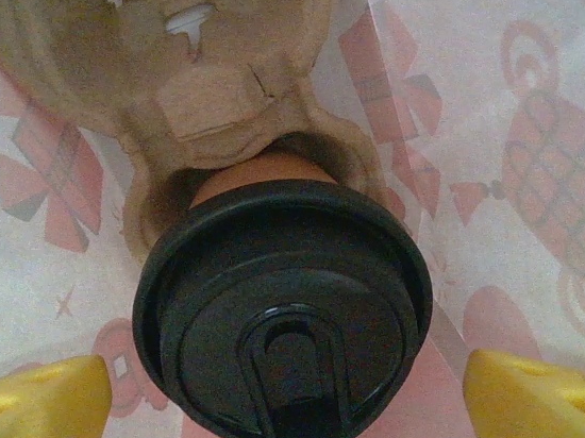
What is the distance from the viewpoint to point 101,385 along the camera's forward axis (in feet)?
0.296

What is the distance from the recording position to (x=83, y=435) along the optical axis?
0.271 ft

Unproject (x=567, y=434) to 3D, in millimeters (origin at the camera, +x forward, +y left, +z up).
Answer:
(63, -42, -33)

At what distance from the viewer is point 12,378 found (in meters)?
0.077

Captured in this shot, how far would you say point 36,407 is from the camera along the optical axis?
0.223 ft

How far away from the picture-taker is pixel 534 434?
7.1cm

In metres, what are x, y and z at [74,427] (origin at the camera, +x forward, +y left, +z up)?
(0.079, 0.042, -0.041)

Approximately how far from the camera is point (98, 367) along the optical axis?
8.8cm

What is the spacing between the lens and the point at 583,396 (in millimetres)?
72

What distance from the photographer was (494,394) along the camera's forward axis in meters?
0.084

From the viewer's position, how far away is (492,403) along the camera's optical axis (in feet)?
0.276
